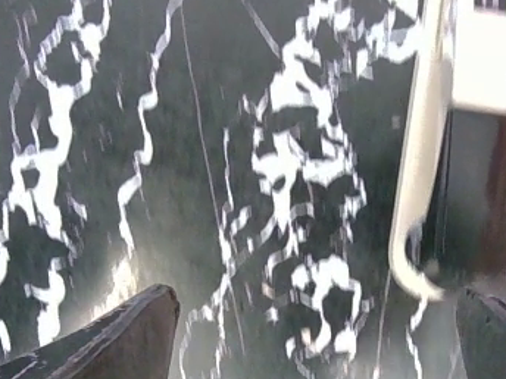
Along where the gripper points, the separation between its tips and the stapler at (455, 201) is 2.2 inches.
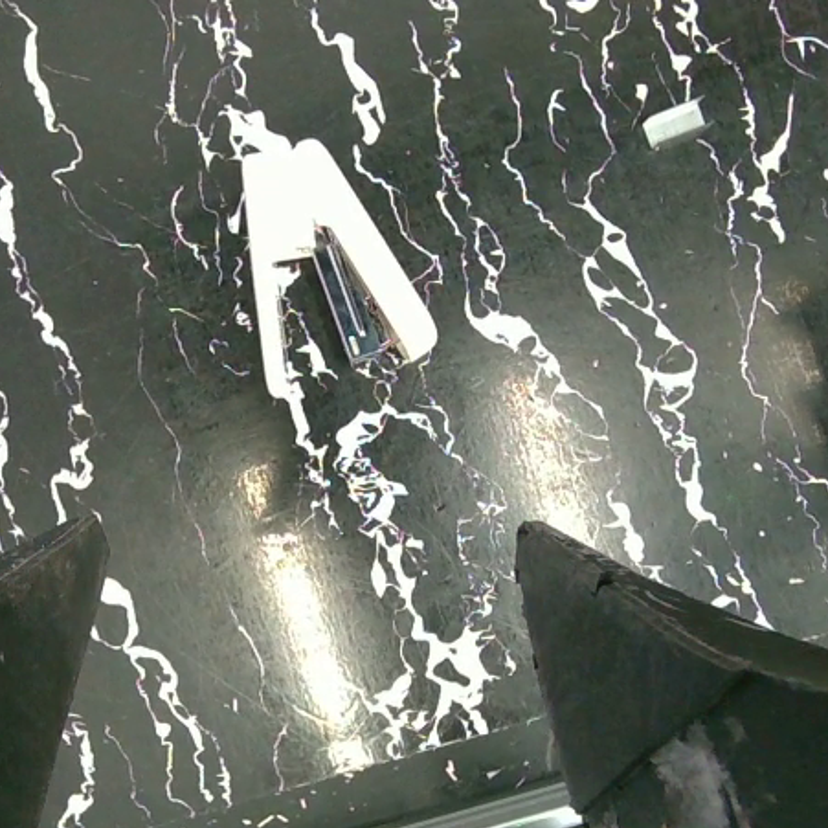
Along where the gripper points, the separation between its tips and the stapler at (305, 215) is 7.4 inches.
